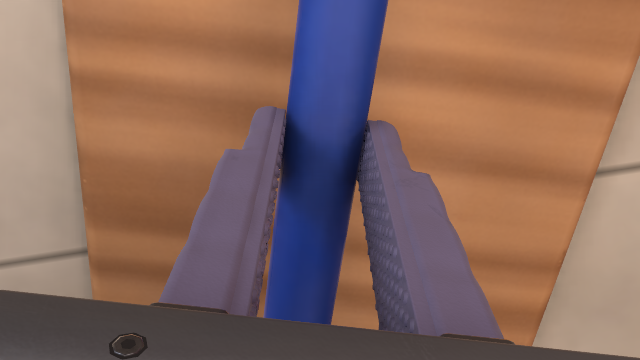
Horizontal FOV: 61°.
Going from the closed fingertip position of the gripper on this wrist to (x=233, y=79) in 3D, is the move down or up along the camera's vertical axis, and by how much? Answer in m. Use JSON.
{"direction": "up", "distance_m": 0.038}

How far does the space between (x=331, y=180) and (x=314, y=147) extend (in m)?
0.014

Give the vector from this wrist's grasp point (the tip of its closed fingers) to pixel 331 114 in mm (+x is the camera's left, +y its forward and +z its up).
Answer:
(-3, -21, 9)

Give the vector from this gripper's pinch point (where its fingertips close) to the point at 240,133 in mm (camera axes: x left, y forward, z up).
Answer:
(45, 89, 11)

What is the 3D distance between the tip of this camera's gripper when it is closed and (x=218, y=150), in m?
0.110

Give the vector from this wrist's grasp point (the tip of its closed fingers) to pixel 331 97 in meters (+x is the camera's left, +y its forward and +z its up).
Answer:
(-0.003, -0.023, 0.014)

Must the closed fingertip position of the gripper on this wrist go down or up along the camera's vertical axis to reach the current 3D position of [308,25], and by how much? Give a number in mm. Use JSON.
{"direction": "up", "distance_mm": 37}

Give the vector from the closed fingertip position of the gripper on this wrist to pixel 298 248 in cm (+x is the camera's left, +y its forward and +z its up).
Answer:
(0.9, 0.2, -4.1)

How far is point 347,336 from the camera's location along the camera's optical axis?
0.078 metres

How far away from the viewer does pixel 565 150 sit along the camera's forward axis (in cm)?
30.4

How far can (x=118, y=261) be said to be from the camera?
333mm

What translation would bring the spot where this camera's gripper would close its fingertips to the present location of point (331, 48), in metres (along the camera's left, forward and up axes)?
(-0.003, -0.030, 0.029)

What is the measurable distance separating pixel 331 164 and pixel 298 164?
0.012m

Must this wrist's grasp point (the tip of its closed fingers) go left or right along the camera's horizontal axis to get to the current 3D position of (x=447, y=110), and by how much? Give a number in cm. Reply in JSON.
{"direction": "right", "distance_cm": 6.8}

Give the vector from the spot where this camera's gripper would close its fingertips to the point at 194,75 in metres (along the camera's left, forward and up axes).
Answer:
(0.066, 0.074, 0.040)

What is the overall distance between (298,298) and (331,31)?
0.349ft

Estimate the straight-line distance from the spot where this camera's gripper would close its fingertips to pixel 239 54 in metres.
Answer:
0.096

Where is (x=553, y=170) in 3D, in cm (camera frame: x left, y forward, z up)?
(-13.3, 30.9, 0.5)

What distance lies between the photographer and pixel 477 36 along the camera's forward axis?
275 millimetres

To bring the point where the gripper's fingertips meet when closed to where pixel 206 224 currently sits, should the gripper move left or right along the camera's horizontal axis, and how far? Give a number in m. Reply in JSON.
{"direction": "left", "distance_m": 0.026}
